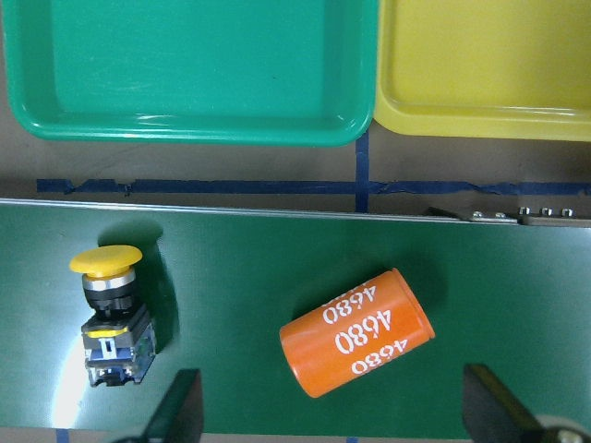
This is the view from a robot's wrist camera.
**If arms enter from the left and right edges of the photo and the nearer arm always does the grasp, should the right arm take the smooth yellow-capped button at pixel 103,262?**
no

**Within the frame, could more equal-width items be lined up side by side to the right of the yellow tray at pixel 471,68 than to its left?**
no

